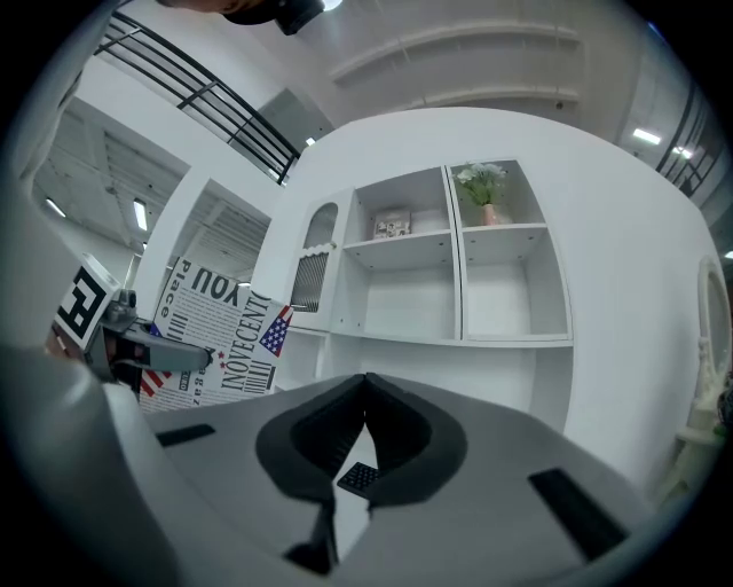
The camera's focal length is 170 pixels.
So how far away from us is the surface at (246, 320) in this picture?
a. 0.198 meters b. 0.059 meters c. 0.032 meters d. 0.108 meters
a.
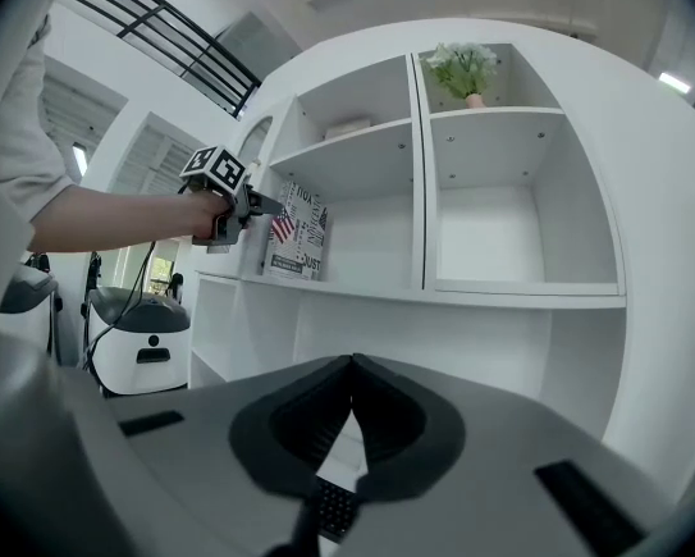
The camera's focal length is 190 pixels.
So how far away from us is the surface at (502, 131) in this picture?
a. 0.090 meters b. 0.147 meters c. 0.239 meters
c.
